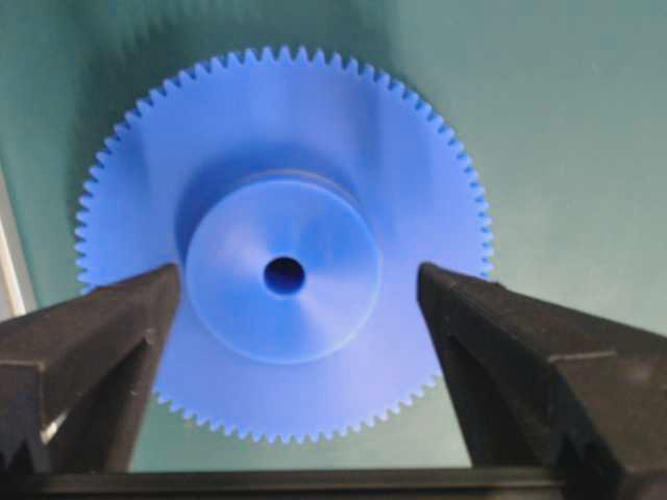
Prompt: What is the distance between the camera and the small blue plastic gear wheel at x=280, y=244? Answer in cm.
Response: About 19.2 cm.

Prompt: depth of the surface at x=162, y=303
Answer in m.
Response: About 0.148 m.

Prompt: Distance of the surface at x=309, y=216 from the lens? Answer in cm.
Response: About 19.0 cm.

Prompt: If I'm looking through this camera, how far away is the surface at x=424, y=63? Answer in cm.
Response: About 20.3 cm.

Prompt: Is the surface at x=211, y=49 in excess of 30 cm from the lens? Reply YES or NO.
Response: NO.

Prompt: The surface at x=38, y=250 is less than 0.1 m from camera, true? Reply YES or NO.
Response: NO.

